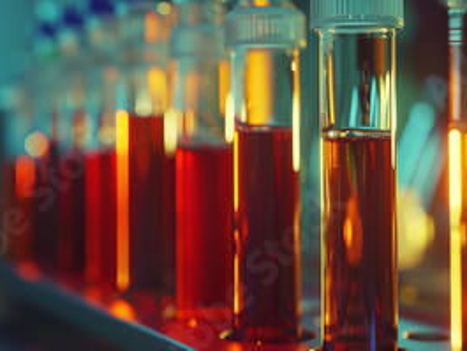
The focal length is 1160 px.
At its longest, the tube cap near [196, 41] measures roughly 0.6in.
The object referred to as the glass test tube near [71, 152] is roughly 4.0in long.
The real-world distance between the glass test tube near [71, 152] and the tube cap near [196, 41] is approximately 4.2in.
